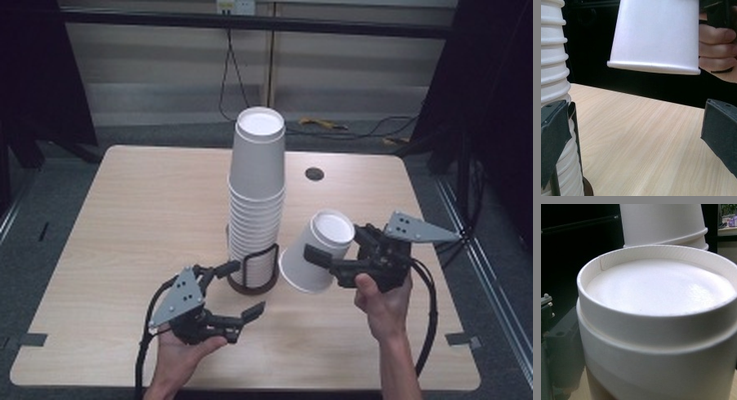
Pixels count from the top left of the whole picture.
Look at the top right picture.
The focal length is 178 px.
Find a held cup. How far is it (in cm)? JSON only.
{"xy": [655, 37], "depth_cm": 13.4}
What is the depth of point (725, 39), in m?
0.198
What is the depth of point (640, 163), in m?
0.282
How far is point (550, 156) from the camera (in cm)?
7.7
